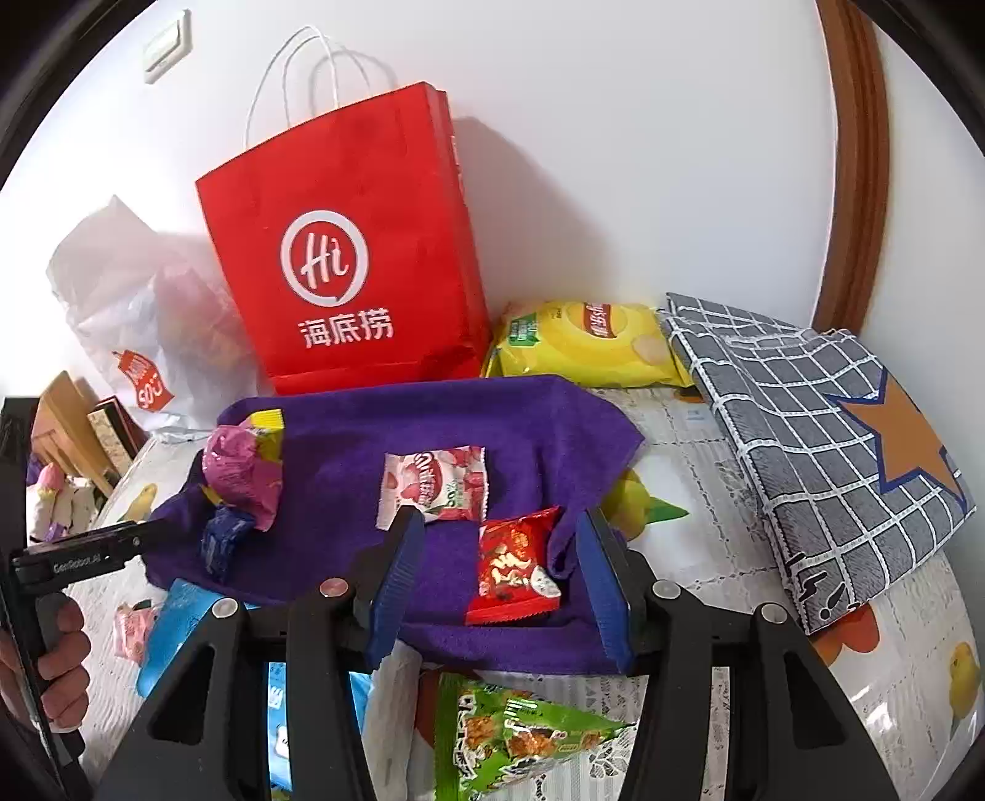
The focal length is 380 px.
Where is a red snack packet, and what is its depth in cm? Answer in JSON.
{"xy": [446, 485], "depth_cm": 24.1}
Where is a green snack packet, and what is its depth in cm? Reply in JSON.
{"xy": [497, 738], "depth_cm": 10.6}
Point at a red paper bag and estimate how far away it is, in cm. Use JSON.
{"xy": [340, 229], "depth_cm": 24.5}
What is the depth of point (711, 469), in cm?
24.6
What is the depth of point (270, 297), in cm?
28.3
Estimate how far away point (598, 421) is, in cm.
26.3
